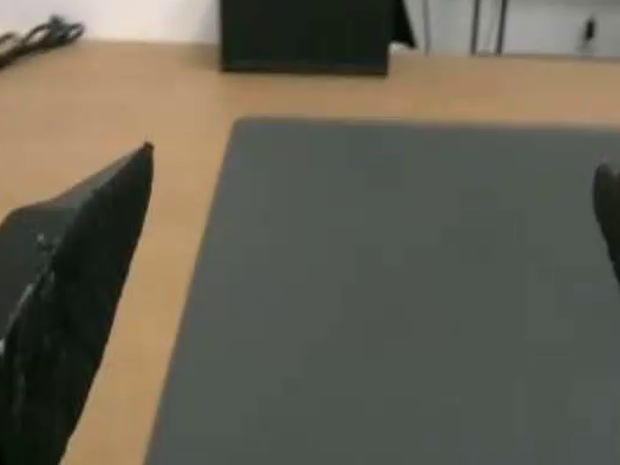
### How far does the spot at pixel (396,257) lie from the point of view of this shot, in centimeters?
The camera is 36.0 cm from the spot at pixel (396,257).

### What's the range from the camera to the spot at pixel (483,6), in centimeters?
Approximately 282.4 cm.

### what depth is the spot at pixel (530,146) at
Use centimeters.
That's 51.2 cm.

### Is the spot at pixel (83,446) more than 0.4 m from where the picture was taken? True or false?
false

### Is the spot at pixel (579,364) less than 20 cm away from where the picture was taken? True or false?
false

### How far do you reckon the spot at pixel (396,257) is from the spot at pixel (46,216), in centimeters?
Roughly 28.2 cm in a straight line.

